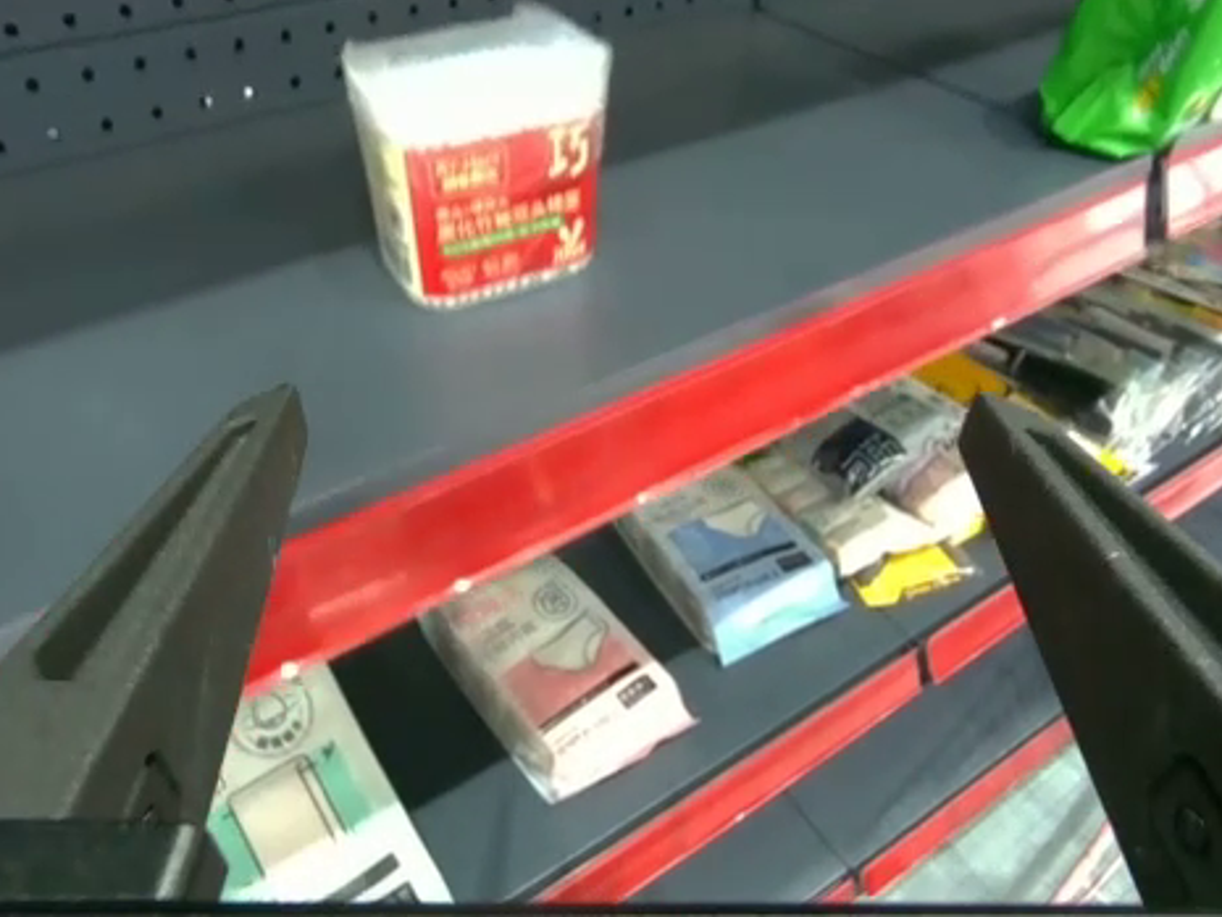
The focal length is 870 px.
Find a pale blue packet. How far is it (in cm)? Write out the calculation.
Location: (737, 563)
Opposite edges: (673, 605), (792, 523)
Size in the image = sqrt((792 - 673)^2 + (605 - 523)^2) = 145 px
Physical size: about 12.7 cm
Distance from the camera = focal length * physical size / size in the image = 870 * 12.7 / 145 = 76.2 cm
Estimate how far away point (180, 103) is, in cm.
48.2
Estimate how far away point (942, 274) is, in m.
0.38
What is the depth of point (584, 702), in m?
0.65
